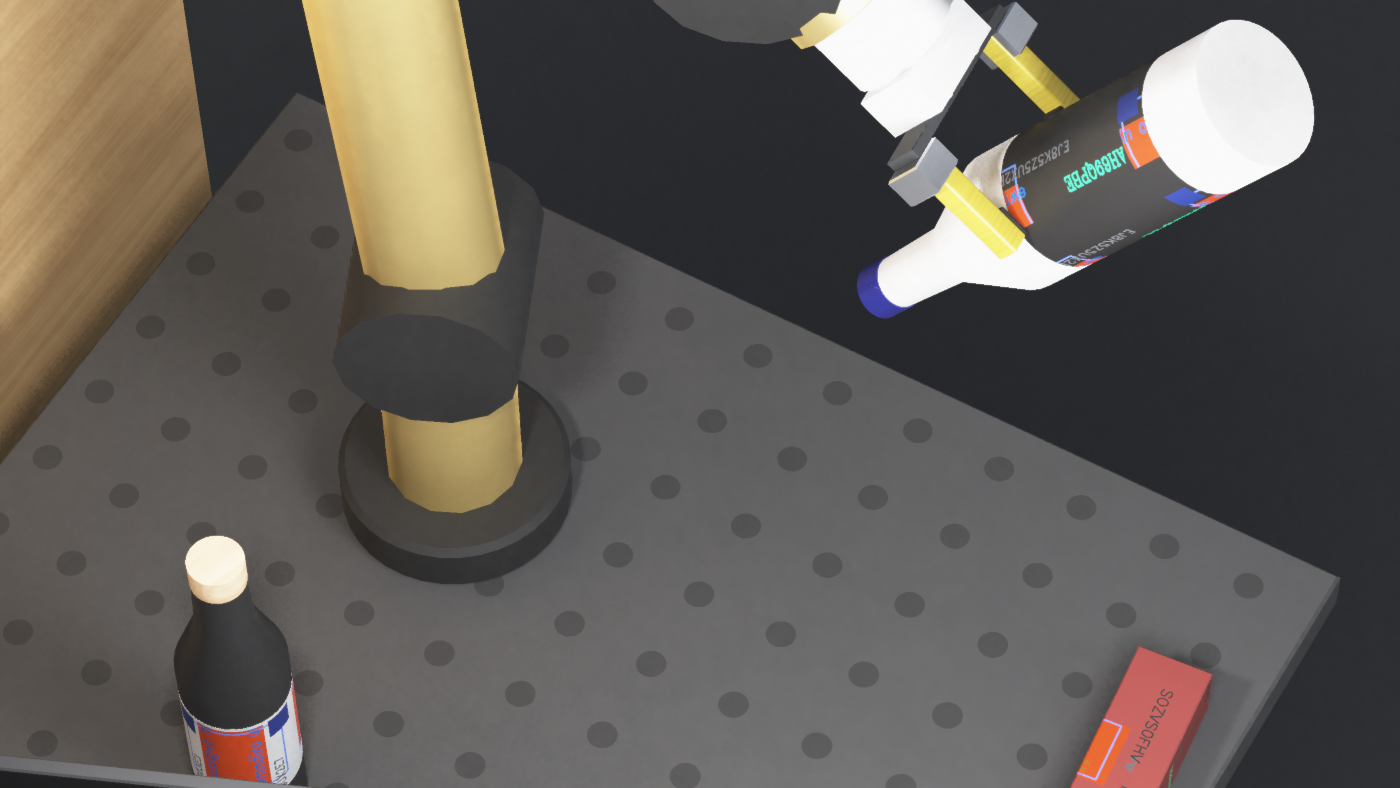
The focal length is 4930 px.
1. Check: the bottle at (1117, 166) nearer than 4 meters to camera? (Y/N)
Y
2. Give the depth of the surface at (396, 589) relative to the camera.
2.76 meters
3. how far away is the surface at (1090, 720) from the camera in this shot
2.71 meters
